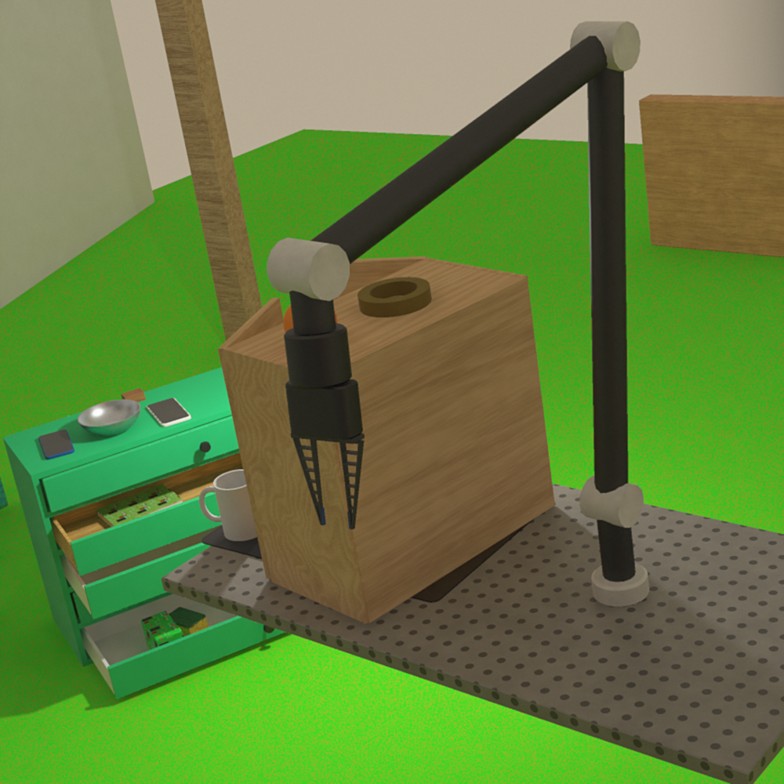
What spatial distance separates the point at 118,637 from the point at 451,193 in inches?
148.54

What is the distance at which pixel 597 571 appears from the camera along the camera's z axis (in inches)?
87.95

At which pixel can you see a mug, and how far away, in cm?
(231, 506), 253.9 cm

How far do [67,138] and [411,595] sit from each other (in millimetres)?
5083

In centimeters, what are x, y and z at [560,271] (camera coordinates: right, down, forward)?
(65.1, -46.6, 575.3)

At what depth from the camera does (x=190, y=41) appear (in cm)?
495.6

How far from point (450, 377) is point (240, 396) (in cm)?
32.3

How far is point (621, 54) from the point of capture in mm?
1948

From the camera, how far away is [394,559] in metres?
2.268

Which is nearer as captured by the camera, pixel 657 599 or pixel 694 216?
pixel 657 599

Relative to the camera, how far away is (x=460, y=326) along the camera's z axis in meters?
2.270

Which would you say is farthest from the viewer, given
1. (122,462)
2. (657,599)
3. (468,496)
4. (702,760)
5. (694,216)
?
(694,216)

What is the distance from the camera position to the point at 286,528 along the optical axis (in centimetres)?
232.1

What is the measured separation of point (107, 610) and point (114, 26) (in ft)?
15.154

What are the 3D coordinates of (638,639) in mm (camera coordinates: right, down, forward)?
(351, 352, 2114)

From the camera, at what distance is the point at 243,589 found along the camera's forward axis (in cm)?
241.6

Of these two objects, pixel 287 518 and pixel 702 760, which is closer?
pixel 702 760

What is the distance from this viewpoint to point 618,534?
2165mm
